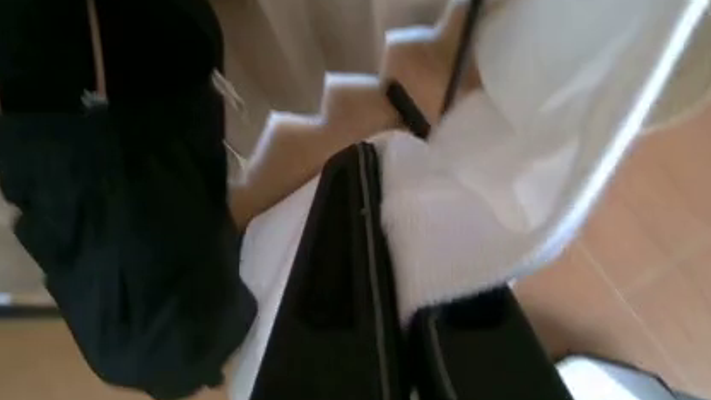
**Question:** the point at (x=313, y=127) vs the point at (x=0, y=123), which is further away
**Answer:** The point at (x=313, y=127).

**Question:** i need the depth for the point at (x=689, y=253)
**Answer:** 1.32 m.

**Question:** distance the point at (x=689, y=253) and the point at (x=631, y=339)
**Answer:** 0.25 m.

